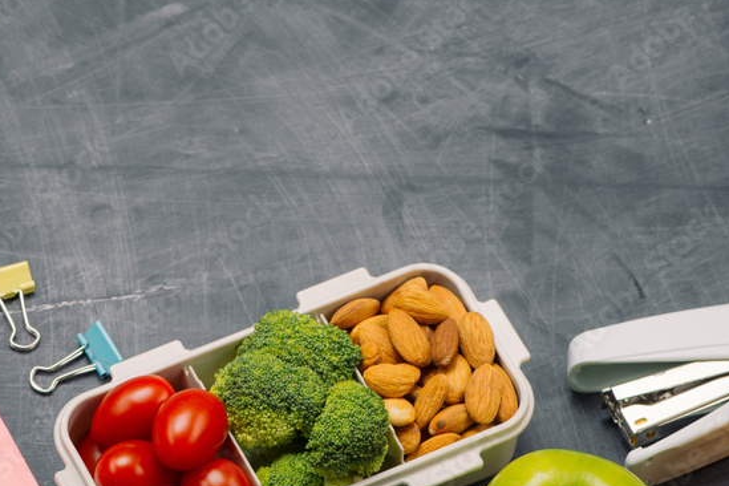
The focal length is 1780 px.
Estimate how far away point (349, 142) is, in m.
0.746
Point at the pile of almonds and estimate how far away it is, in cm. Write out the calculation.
Pixel: (429, 364)
Endpoints: (373, 298), (484, 430)
Apparent size = sqrt((484 - 373)^2 + (430 - 298)^2) = 172 px
Physical size: about 6.3 cm
Distance from the camera = focal length * physical size / apparent size = 1780 * 6.3 / 172 = 65.2 cm
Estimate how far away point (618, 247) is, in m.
0.721
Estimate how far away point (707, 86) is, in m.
0.765
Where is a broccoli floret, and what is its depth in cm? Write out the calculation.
Pixel: (306, 344)
Endpoints: (255, 327), (360, 361)
Apparent size = sqrt((360 - 255)^2 + (361 - 327)^2) = 110 px
Physical size: about 4.0 cm
Distance from the camera = focal length * physical size / apparent size = 1780 * 4.0 / 110 = 64.7 cm
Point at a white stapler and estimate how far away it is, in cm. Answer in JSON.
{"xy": [688, 379], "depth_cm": 66.8}
